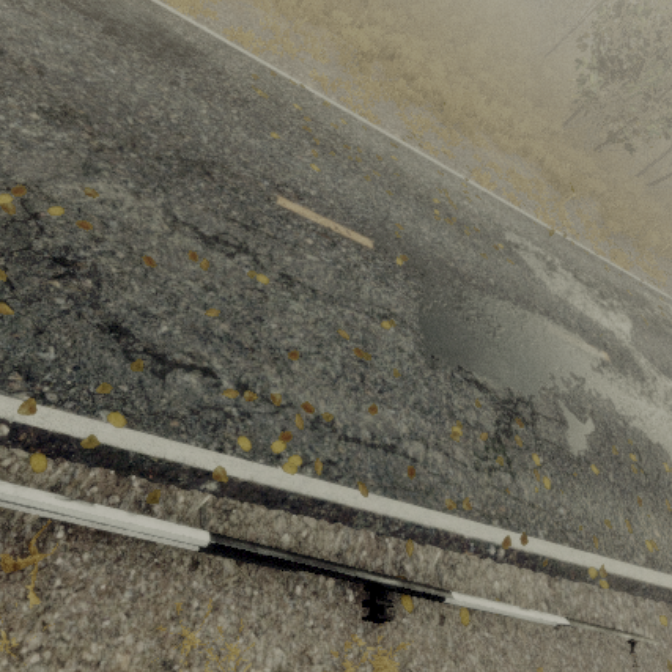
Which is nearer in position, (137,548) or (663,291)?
(137,548)

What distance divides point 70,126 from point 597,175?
15578mm

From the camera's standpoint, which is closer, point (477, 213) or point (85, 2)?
point (85, 2)

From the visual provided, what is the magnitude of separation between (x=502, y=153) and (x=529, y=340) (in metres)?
6.96

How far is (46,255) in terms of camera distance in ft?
14.7

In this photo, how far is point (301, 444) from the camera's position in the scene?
4910mm

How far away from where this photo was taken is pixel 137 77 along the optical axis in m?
6.45

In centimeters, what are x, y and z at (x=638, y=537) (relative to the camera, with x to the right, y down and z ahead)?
(401, 267, 689)

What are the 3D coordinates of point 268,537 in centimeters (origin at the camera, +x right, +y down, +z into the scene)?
(-59, 175, 442)

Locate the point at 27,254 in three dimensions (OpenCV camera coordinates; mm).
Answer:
(-2751, -731, 4391)

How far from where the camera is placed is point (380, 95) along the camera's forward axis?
417 inches

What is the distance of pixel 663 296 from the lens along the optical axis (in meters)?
12.7

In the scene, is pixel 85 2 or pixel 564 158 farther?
pixel 564 158

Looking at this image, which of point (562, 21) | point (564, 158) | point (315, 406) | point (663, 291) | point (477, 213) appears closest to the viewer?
point (315, 406)

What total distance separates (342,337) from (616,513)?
14.6 feet

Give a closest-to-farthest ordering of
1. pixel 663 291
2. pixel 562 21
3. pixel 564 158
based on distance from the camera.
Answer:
pixel 663 291, pixel 564 158, pixel 562 21

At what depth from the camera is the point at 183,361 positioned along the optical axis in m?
4.68

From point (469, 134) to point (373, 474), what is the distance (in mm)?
9851

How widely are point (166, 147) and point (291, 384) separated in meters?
3.32

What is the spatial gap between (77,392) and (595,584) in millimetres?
6143

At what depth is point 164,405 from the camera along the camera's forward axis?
4384mm

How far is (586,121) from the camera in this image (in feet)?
60.3

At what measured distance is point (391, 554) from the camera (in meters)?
4.96
